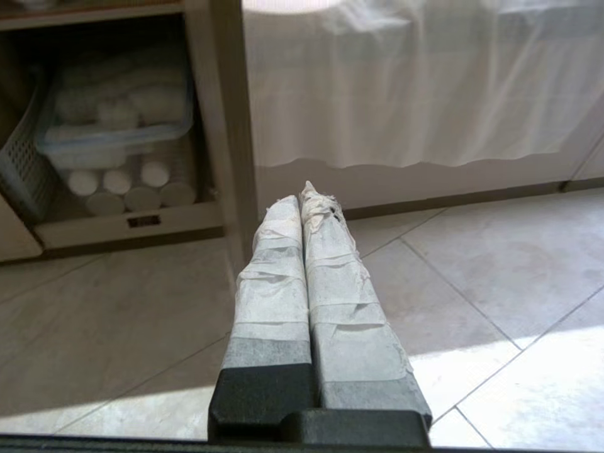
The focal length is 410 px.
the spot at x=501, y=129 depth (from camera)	845 millimeters
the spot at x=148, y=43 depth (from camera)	977 millimeters
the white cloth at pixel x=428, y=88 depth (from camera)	743 millimeters
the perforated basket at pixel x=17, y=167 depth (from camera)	791 millimeters
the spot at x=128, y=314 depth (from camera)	835 millimeters
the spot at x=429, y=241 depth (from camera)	977 millimeters
